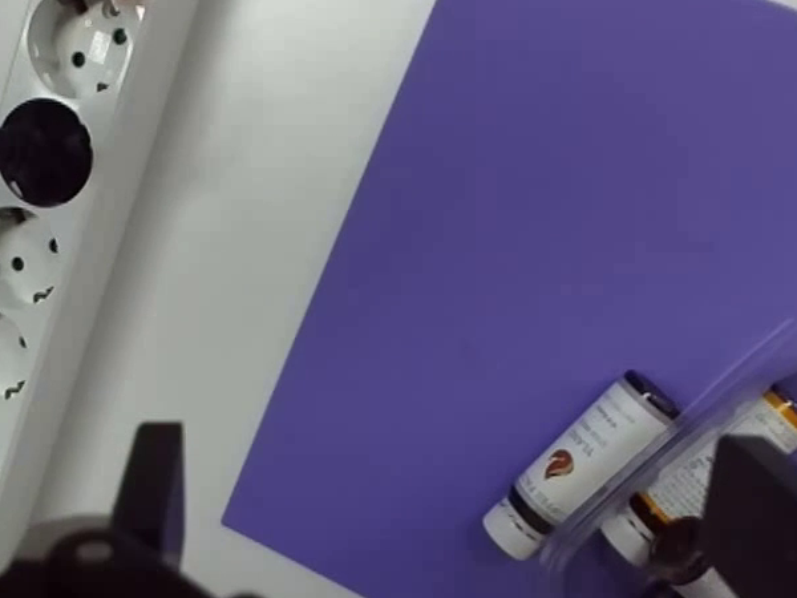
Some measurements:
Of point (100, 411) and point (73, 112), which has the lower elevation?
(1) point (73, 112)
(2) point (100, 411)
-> (2) point (100, 411)
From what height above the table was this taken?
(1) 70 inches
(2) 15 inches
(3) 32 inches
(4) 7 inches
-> (2) 15 inches
